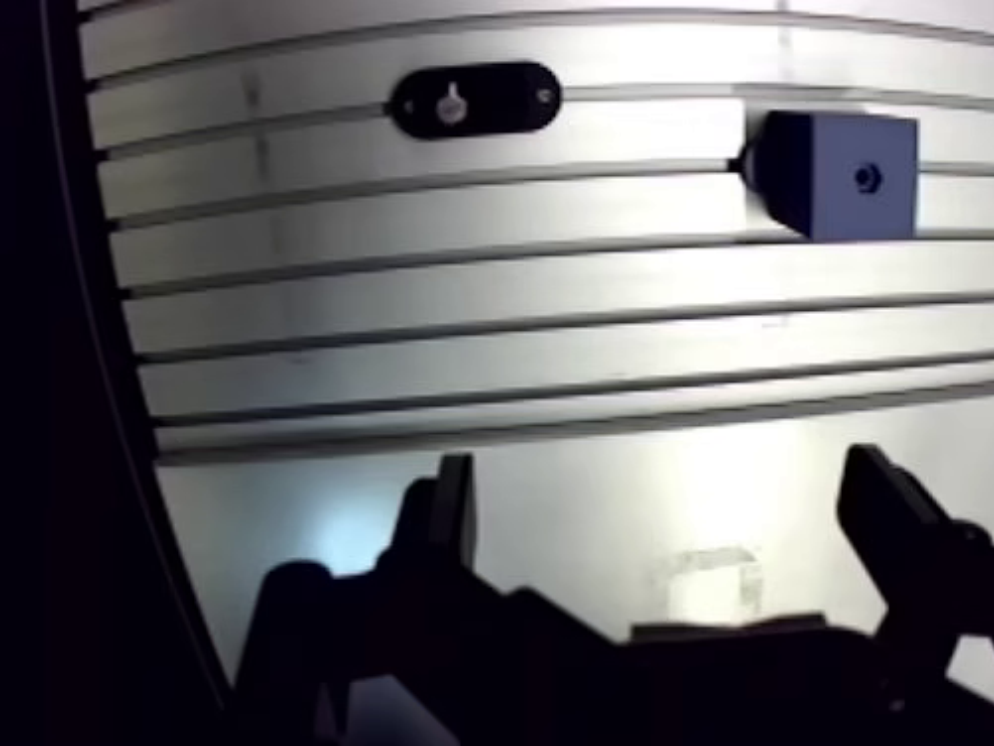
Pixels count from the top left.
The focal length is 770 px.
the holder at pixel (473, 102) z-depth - 44.0 cm.
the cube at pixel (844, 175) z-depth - 40.9 cm.
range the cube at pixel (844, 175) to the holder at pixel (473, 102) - 22.6 cm.
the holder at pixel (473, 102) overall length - 10.9 cm.
